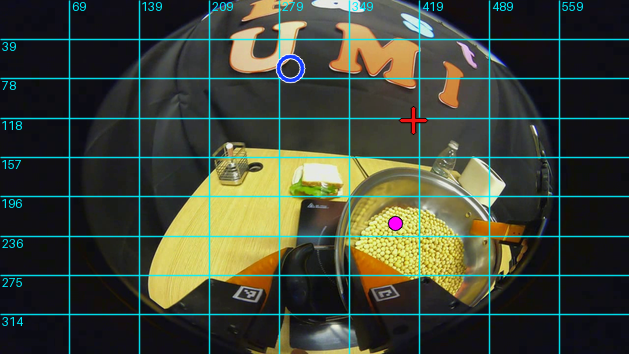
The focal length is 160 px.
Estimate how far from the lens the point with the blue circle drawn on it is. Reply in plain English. Looks like 44.1 cm.
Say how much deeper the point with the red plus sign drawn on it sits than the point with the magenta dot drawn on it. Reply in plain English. Close to 31.3 cm.
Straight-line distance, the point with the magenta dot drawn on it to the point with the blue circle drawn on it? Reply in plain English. I'd say 63.0 cm.
